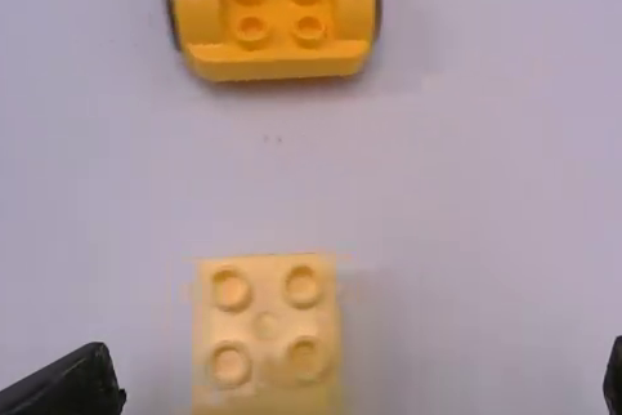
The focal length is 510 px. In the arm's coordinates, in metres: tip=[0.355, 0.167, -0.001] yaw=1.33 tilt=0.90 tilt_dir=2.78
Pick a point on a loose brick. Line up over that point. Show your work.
Loose brick: at (265, 360)
Going straight down, the gripper lands at: (350, 377)
Offset right in the picture ≈ -0.018 m
Offset up in the picture ≈ 0.003 m
Picture right, in the arm's axes = (cos(yaw), sin(yaw)) = (cos(1.33), sin(1.33)) = (0.238, 0.971)
Picture up, in the arm's axes = (-sin(yaw), cos(yaw)) = (-0.971, 0.238)
Move = offset right * picture right + offset up * picture up = -0.018 * (0.238, 0.971) + 0.003 * (-0.971, 0.238) = (-0.007, -0.017) m
New position = tip + move = (0.355, 0.167) + (-0.007, -0.017) = (0.348, 0.150) m
Distance to move = sqrt((-0.007)^2 + (-0.017)^2) = 0.018 m
Lined up before moving (within 0.02 m)? 0.018 < 0.02, so yes
